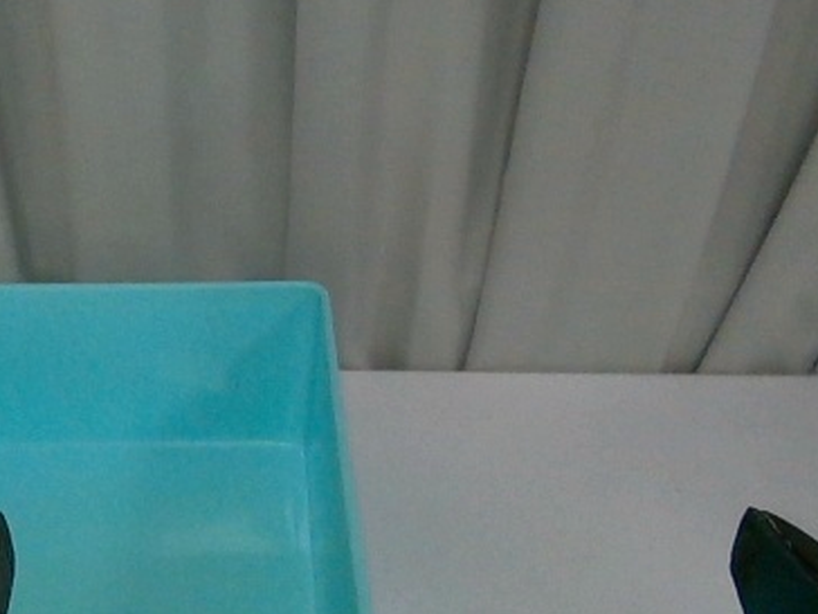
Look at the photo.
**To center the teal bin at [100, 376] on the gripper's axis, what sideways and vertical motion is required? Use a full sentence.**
The sideways and vertical offset from the gripper's axis to the teal bin at [100, 376] is 10.6cm left and 19.8cm down.

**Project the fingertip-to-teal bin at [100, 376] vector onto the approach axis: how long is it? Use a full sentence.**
Measured along the approach axis, the fingertips are short of the teal bin at [100, 376] by 33.6cm.

